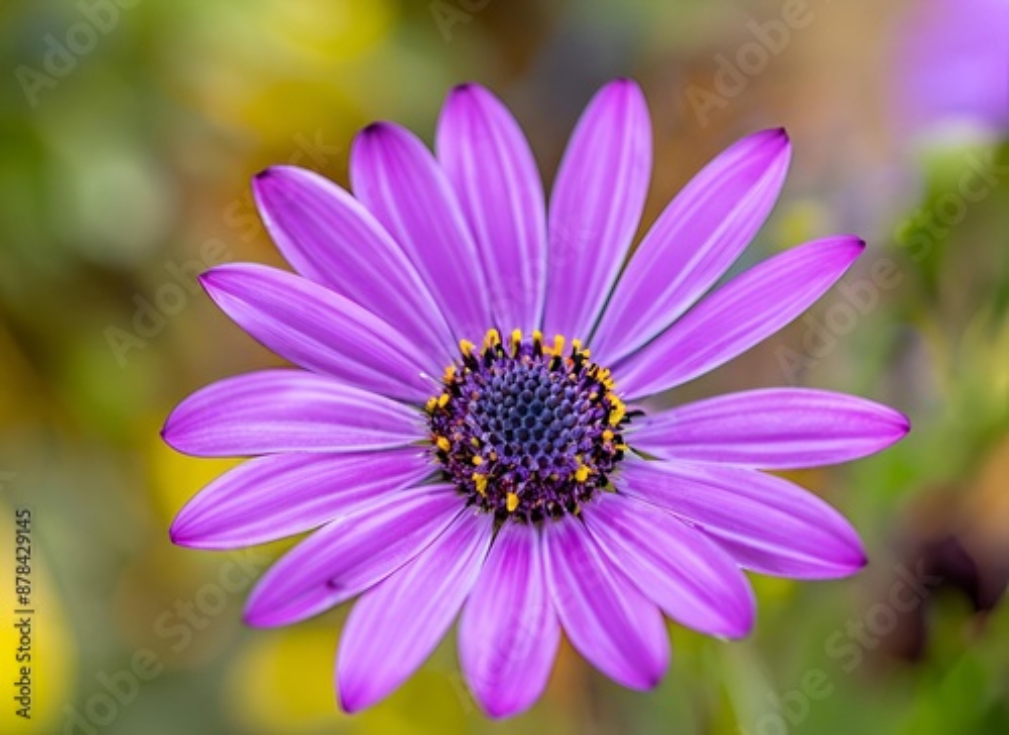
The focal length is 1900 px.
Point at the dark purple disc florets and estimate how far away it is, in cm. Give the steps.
Position in the image: (527, 427)
Edge pixels: (432, 398), (622, 455)
Span in the image = √((622 - 432)² + (455 - 398)²) = 198 px
True span ≈ 1.7 cm
Distance = focal length · true span / span in the image = 1900 · 1.7 / 198 = 16.3 cm
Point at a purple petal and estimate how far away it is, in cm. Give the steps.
Position in the image: (771, 429)
Edge pixels: (634, 435), (909, 425)
Span in the image = √((909 - 634)² + (435 - 425)²) = 275 px
True span ≈ 2.1 cm
Distance = focal length · true span / span in the image = 1900 · 2.1 / 275 = 14.5 cm
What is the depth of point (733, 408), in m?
0.15
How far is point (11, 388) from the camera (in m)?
0.25
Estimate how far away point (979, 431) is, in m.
0.19
